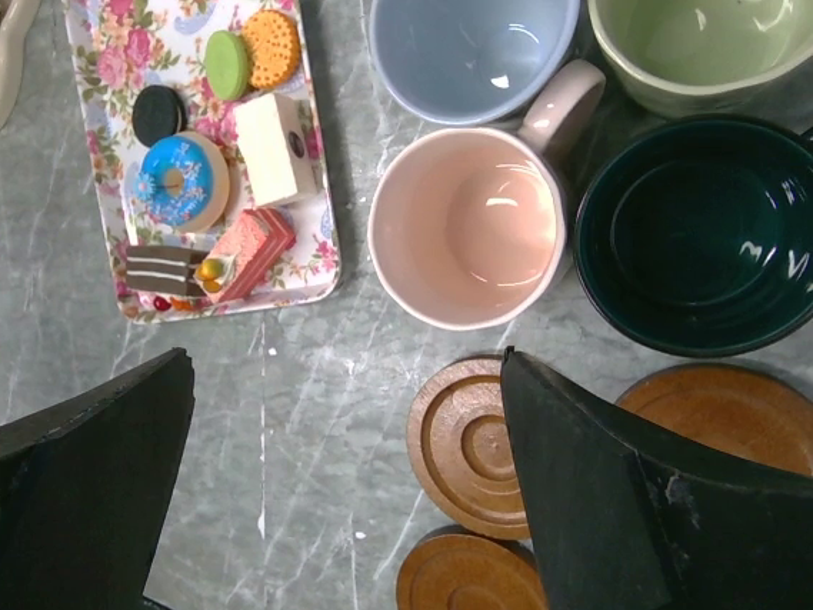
The gripper's remaining advance to be level with the pink cake is 17.1 centimetres.
Taken left-right from the claw, the donut at <182, 179> is located 12.2 centimetres left.
In the left-right direction, the pink cake is displaced from the claw by 6.6 centimetres left.
The estimated depth of the floral tray at <145, 12> from the camera is 42.1 centimetres.
The lateral correction needed for the floral tray at <145, 12> is to the left.
